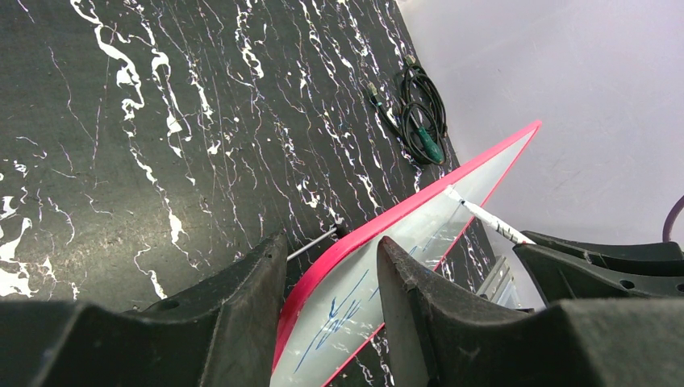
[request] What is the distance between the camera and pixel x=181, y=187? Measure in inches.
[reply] about 13.9 in
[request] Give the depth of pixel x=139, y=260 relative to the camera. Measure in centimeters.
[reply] about 30.9 cm
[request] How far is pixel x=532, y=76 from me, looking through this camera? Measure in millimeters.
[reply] about 762 mm
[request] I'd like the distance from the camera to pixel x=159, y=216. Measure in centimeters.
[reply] about 33.1 cm
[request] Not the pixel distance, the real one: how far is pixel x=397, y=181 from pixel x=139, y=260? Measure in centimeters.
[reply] about 45.3 cm
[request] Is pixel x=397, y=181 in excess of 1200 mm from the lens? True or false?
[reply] false
